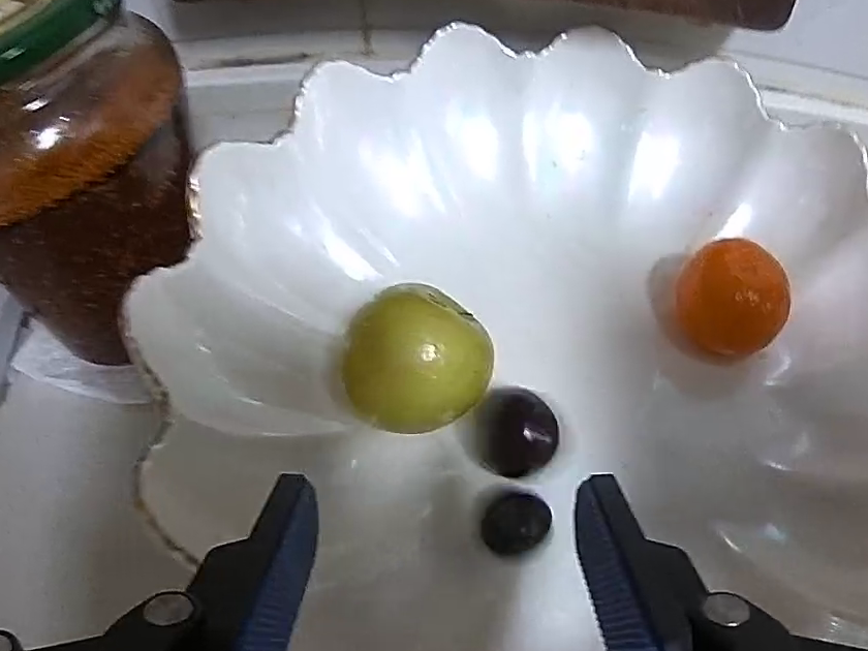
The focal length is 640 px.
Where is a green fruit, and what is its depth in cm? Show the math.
Position in the image: (414, 354)
Edge pixels: (359, 416), (465, 310)
Apparent size = √((465 − 359)² + (416 − 310)²) = 150 px
Actual size ≈ 4.5 cm
Depth = focal length × actual size ÷ apparent size = 640 × 4.5 ÷ 150 = 19.2 cm
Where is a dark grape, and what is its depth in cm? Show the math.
Position in the image: (518, 518)
Edge pixels: (481, 522), (551, 522)
Apparent size = 551 − 481 = 70 px
Actual size ≈ 2.1 cm
Depth = focal length × actual size ÷ apparent size = 640 × 2.1 ÷ 70 = 19.2 cm
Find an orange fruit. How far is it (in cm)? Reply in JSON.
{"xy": [731, 284], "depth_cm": 21.1}
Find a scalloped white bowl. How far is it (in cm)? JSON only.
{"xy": [547, 186], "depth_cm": 27.3}
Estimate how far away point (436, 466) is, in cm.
20.7
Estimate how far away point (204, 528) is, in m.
0.140
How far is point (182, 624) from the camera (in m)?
0.070
